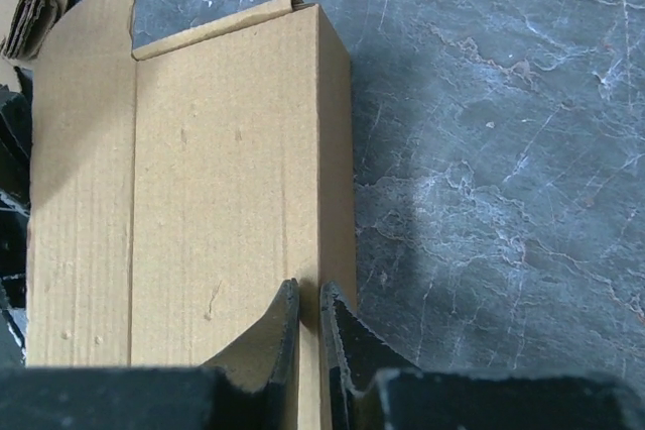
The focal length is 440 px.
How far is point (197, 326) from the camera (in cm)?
16.8
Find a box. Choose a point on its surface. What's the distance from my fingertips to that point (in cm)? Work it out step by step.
Where the fingertips would meet: pixel (311, 288), depth: about 15.0 cm
Box: pixel (191, 187), depth: about 17.5 cm
Forward = object depth - fingertip depth = 17.5 - 15.0 = 2.5 cm
Right of the fingertips: about -4.8 cm
Down from the fingertips: about -3.8 cm
Total distance = sqrt(forward^2 + right^2 + down^2) = sqrt(2.5^2 + (-4.8)^2 + (-3.8)^2) = 6.6 cm
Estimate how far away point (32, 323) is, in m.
0.200
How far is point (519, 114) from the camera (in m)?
0.162
